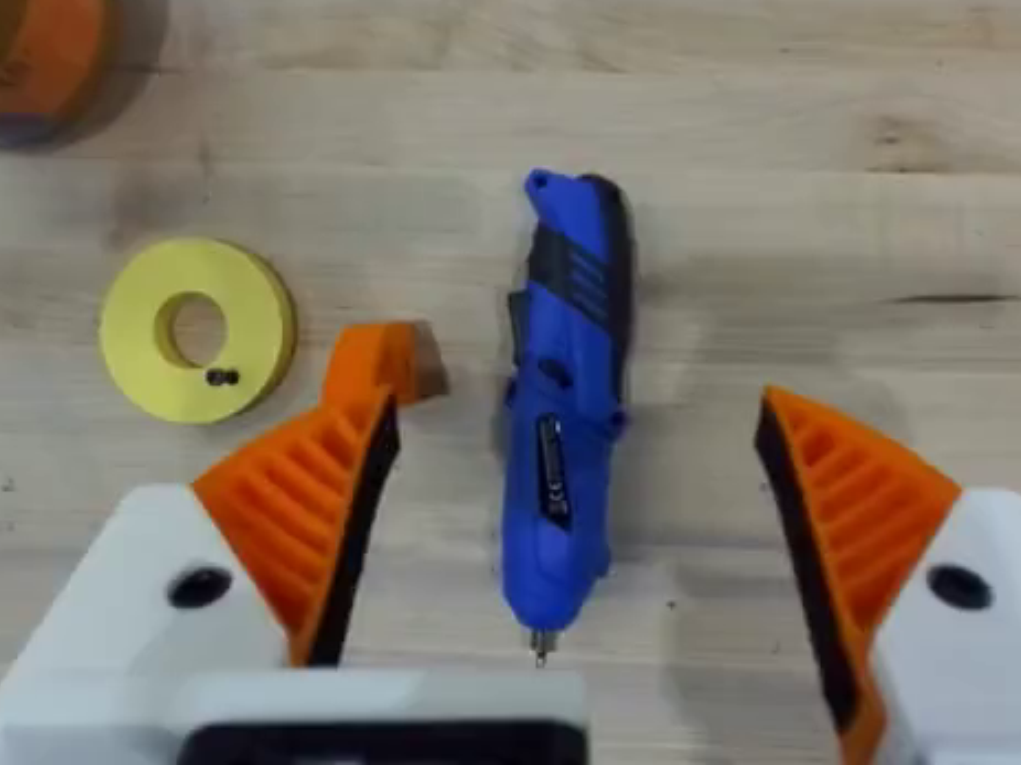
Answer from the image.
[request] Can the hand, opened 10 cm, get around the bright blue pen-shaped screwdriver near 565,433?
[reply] Yes.
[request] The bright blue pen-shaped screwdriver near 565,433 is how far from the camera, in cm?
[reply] 34.6 cm.
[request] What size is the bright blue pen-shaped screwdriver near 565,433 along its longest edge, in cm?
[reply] 21.5 cm.
